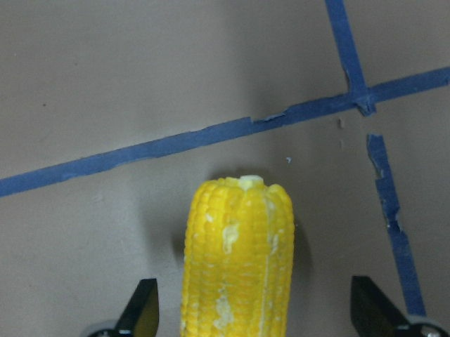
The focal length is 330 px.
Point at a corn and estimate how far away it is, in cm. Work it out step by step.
Pixel: (240, 242)
Edges: (185, 254), (291, 260)
Size in pixels = √((291 - 185)² + (260 - 254)²) = 106 px
Real size ≈ 4.8 cm
Distance = focal length · real size / size in pixels = 330 · 4.8 / 106 = 14.9 cm
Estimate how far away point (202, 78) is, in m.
0.183
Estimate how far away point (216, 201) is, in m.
0.142
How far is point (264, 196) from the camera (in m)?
0.143
